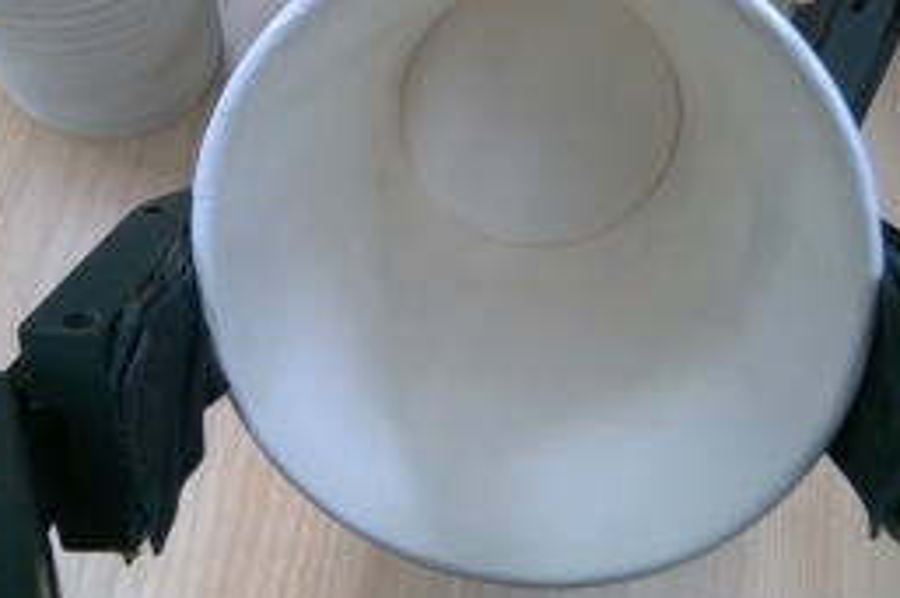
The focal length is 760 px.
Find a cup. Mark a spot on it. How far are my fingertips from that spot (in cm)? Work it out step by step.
Where the fingertips would meet: pixel (481, 267), depth ≈ 11.2 cm
Cup: pixel (534, 215), depth ≈ 14.4 cm
Forward = object depth - fingertip depth = 14.4 - 11.2 = 3.2 cm
Right of the fingertips ≈ 1.3 cm
Down from the fingertips ≈ -0.8 cm
Distance = sqrt(forward^2 + right^2 + down^2) = sqrt(3.2^2 + 1.3^2 + (-0.8)^2) = 3.5 cm
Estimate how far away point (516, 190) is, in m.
0.14
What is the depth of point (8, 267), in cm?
22.2
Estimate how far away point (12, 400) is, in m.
0.07
